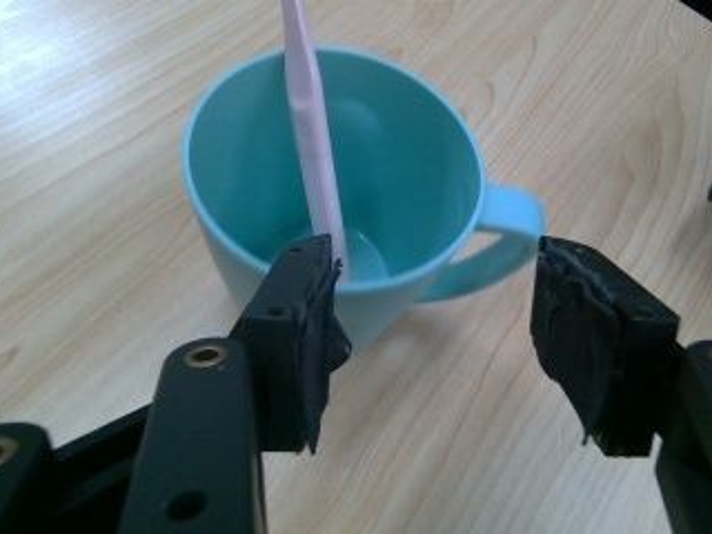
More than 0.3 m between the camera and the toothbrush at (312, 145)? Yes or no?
No.

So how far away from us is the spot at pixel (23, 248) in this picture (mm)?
219 mm.

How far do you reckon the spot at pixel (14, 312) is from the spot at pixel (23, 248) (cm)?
3.0 cm.

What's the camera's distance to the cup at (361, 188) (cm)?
21.2 cm.

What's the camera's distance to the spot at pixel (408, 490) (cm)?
19.7 cm.

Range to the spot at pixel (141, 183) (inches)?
9.5 in.

